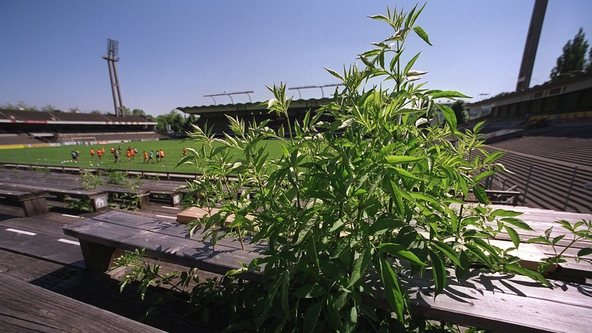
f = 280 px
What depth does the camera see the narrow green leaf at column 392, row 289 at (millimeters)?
592 mm
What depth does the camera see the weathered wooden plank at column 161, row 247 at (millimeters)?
1133 mm
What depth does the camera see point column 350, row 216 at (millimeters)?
678 mm
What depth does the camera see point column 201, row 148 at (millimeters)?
943 mm
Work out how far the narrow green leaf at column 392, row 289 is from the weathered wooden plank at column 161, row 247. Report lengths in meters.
0.916 m
